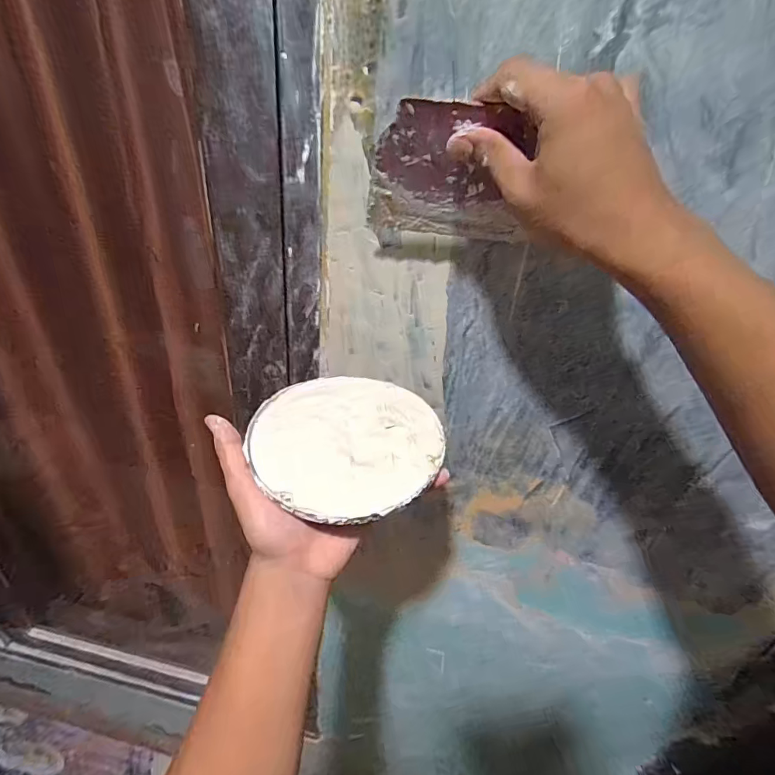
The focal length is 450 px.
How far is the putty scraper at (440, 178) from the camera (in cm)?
31.2
